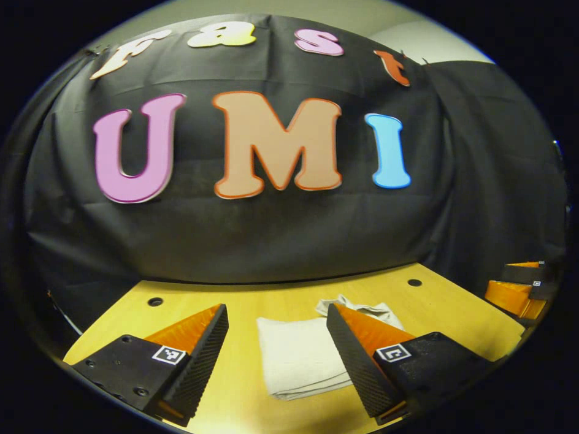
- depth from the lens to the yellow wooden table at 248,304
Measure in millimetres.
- Depth: 494mm.
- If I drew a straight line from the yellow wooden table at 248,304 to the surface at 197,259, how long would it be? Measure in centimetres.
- Roughly 20cm.
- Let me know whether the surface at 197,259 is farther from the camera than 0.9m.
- No
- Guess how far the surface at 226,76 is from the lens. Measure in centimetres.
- Roughly 36cm.
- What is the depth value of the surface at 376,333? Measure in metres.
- The depth is 0.09m.
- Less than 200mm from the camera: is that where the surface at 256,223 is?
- No
